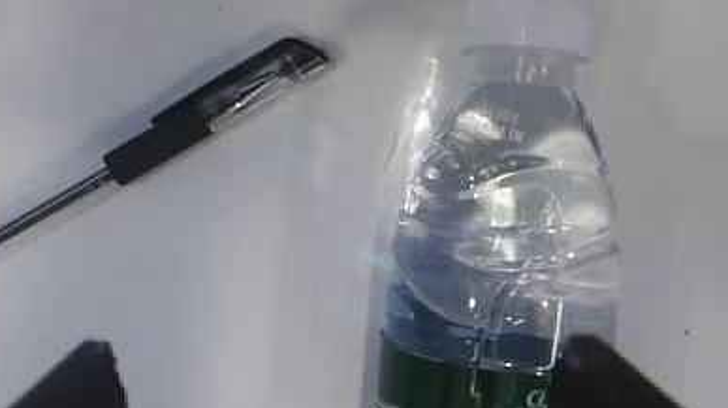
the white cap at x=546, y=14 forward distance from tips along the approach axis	12.4cm.
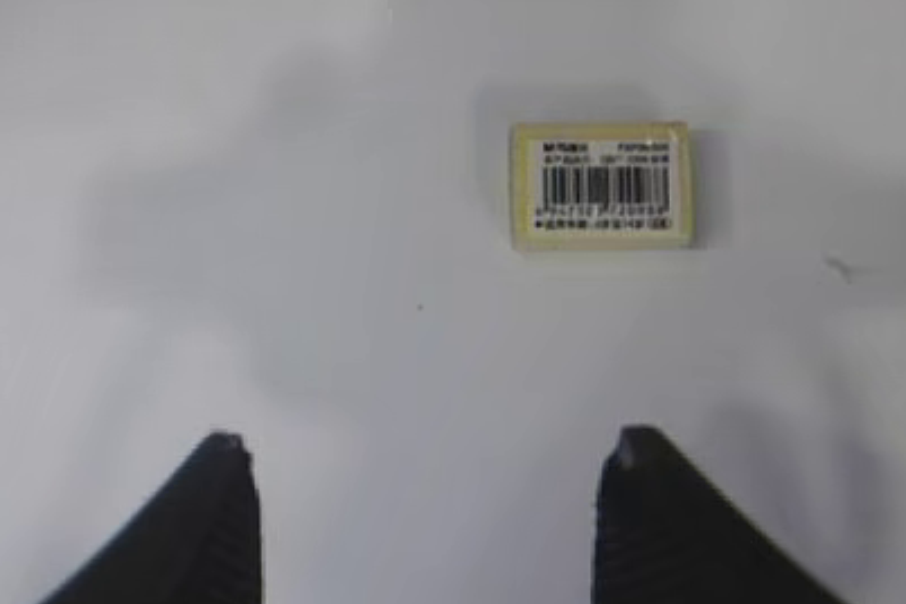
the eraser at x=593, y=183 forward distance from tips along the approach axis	8.5cm.
